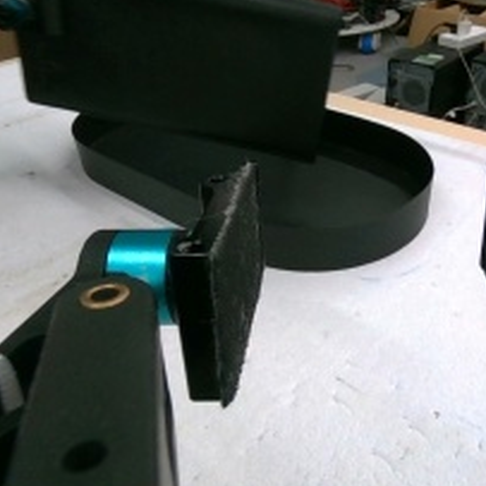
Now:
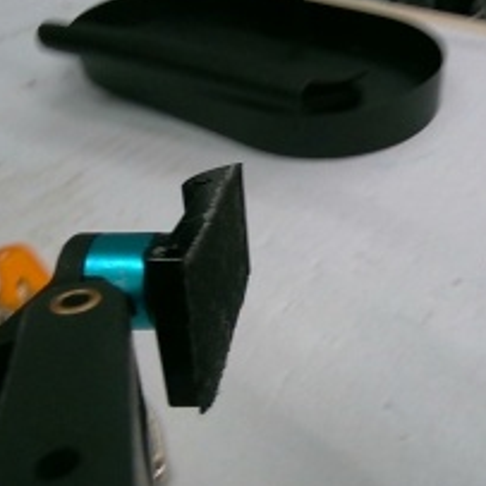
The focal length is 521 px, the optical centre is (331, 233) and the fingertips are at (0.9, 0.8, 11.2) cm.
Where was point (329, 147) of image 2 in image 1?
[316, 256]
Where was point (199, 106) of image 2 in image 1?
[191, 210]
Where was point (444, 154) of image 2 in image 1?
[429, 270]
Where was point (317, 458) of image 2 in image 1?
out of view
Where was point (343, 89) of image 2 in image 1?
[335, 198]
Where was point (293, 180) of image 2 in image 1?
[279, 291]
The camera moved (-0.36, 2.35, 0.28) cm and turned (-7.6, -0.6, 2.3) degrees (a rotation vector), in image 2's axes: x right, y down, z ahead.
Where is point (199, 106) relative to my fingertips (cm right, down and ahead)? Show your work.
In image 1: (191, 210)
Lens distortion: small
Without the rotation = (191, 210) rotated by (7.6, 0.6, -2.3) degrees = (193, 146)
Disparity in y = 146 − 106 = 40 px
Pixels from centre = 146 − 233 = -87 px
Depth = (focal length × move down − pixels from centre × move ahead) / disparity = (521 × 2.35 − (-87) × 0.28) / 40 = (1224.35 − (-24.36)) / 40 = 1248.71 / 40 = 31.2 cm
Right of the camera = (x − centre x) × depth / focal length = (199 − 331) × 31.2 / 521 = -7.9 cm
Down from the camera = (y − centre y) × depth / focal length = (106 − 233) × 31.2 / 521 = -7.6 cm
Offset = (right, down, depth) − fingertips = (-7.9, -7.6, 31.2) − (0.9, 0.8, 11.2) = (-8.8, -8.4, 20.0) cm
Between the fingers? no
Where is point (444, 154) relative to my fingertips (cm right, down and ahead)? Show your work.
In image 1: (429, 270)
Lens distortion: small
Without the rotation = (429, 270) rotated by (7.6, 0.6, -2.3) degrees = (435, 197)
Disparity in y = 197 − 154 = 43 px
Pixels from centre = 197 − 233 = -36 px
Depth = (focal length × move down − pixels from centre × move ahead) / disparity = (521 × 2.35 − (-36) × 0.28) / 43 = (1224.35 − (-10.08)) / 43 = 1234.43 / 43 = 28.7 cm
Right of the camera = (x − centre x) × depth / focal length = (444 − 331) × 28.7 / 521 = 6.2 cm
Down from the camera = (y − centre y) × depth / focal length = (154 − 233) × 28.7 / 521 = -4.4 cm
Offset = (right, down, depth) − fingertips = (6.2, -4.4, 28.7) − (0.9, 0.8, 11.2) = (5.3, -5.2, 17.5) cm
Between the fingers? no
